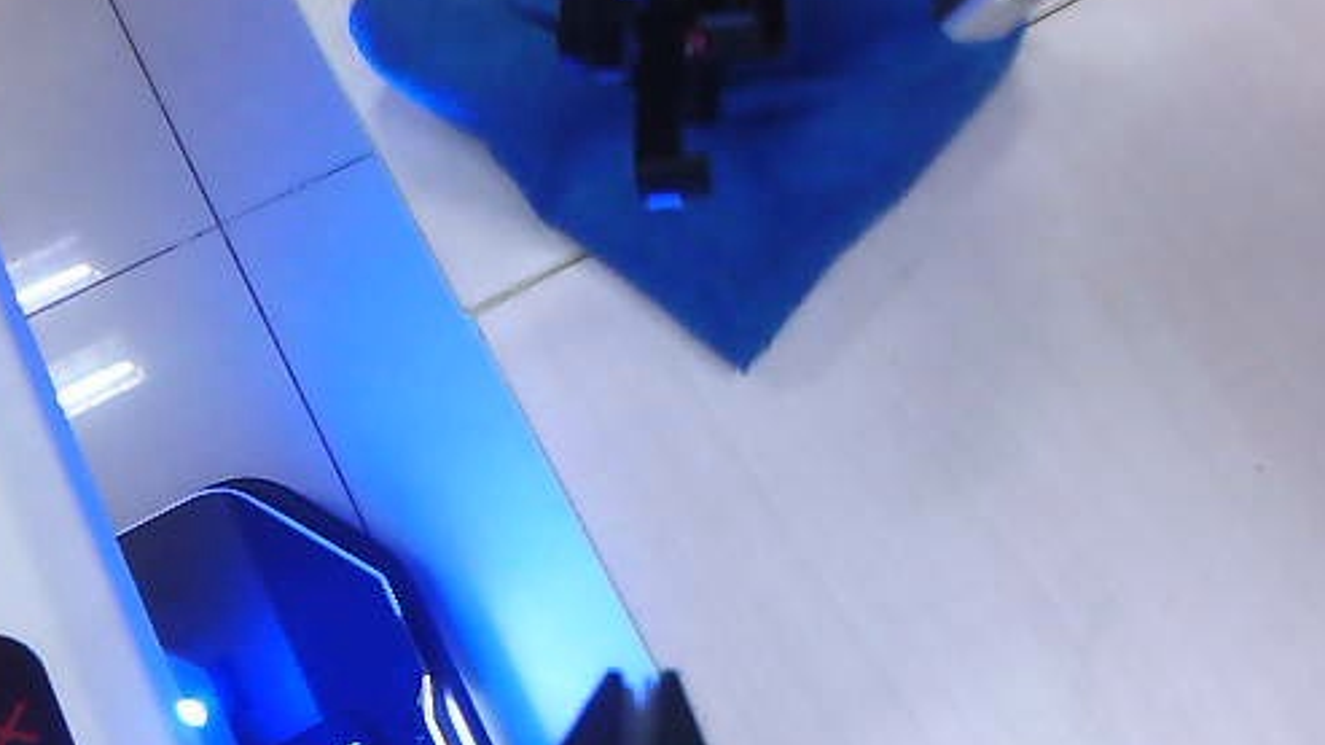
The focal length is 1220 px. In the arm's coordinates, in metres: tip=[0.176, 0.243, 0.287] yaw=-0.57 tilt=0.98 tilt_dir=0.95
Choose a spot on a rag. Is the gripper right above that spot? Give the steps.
Rag: at (767, 176)
Where the gripper would land: (642, 742)
Gap right in the image ~ 0.029 m
Gap up in the image ~ 0.164 m
Image right, in the arm's axes = (cos(yaw), sin(yaw)) = (cos(-0.57), sin(-0.57)) = (0.842, -0.540)
Image up, in the arm's axes = (-sin(yaw), cos(yaw)) = (0.540, 0.842)
Move = gap right * image right + gap up * image up = 0.029 * (0.842, -0.540) + 0.164 * (0.540, 0.842) = (0.113, 0.122) m
Goal = tip + move = (0.176, 0.243) + (0.113, 0.122) = (0.289, 0.365) m
Length of the move = sqrt(0.113**2 + 0.122**2) = 0.166 m
Lined up (within 0.02 m)? 0.166 >= 0.02, so no
